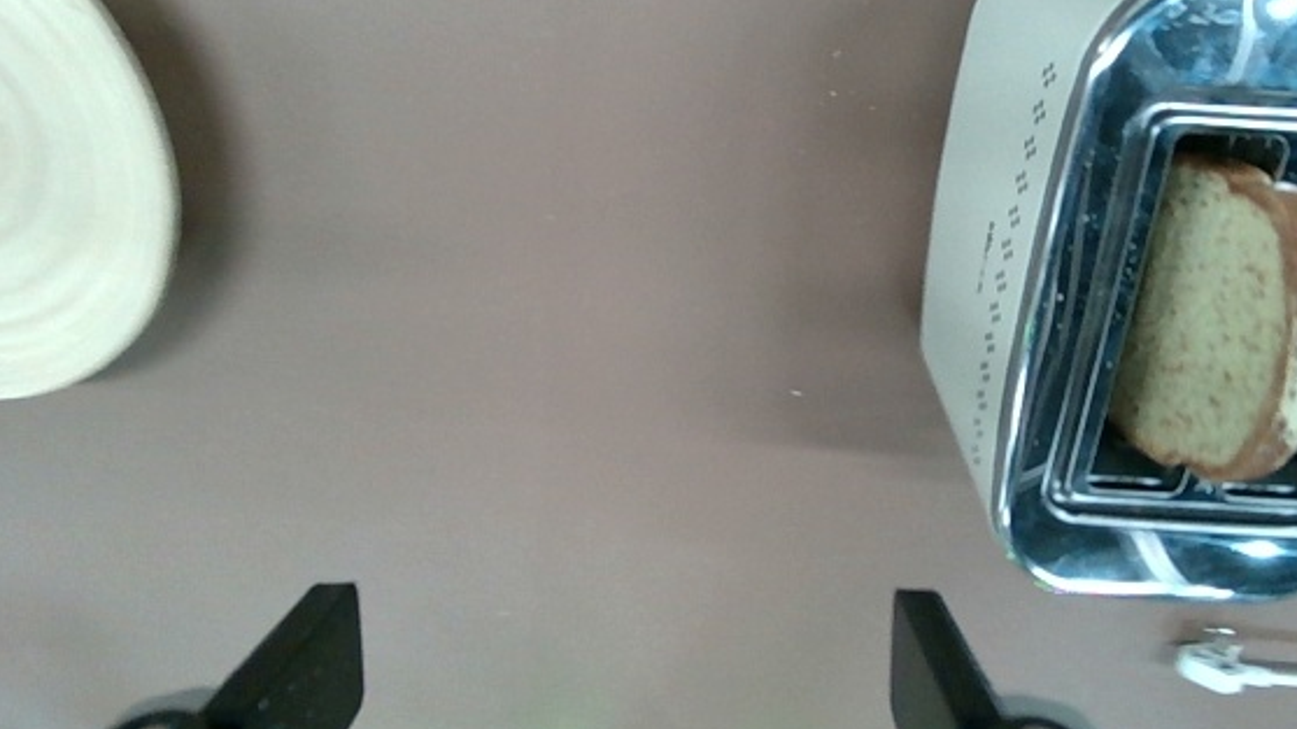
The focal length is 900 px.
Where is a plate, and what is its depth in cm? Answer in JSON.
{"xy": [61, 173], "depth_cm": 46.9}
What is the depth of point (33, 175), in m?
0.47
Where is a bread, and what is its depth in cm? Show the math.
Location: (1230, 348)
Edges: (1199, 472), (1272, 181)
Size in the image = √((1272 - 1199)² + (472 - 181)²) = 300 px
Real size ≈ 10.2 cm
Distance from the camera = focal length × real size / size in the image = 900 × 10.2 / 300 = 30.6 cm
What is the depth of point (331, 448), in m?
0.56
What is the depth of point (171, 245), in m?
0.47
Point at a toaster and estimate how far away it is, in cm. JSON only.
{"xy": [1121, 50], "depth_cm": 28.2}
